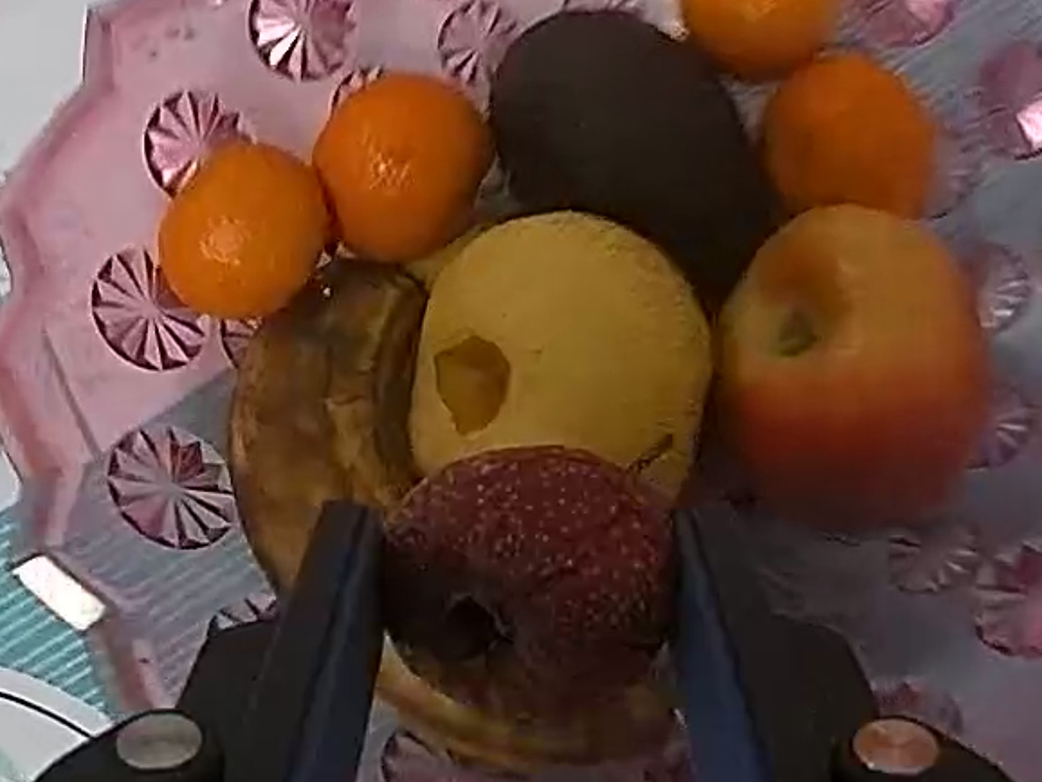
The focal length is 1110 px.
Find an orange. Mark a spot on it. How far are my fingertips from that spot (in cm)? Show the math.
Where the fingertips would meet: pixel (504, 546), depth ≈ 13.1 cm
Orange: pixel (399, 154), depth ≈ 24.5 cm
Forward = object depth − fingertip depth = 24.5 − 13.1 = 11.4 cm
Right of the fingertips ≈ -2.4 cm
Down from the fingertips ≈ -5.8 cm
Straight-line distance = √(forward² + right² + down²) = √(11.4² + (-2.4)² + (-5.8)²) = 13.0 cm
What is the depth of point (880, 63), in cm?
27.7
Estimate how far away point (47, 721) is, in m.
0.243
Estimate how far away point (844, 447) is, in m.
0.208
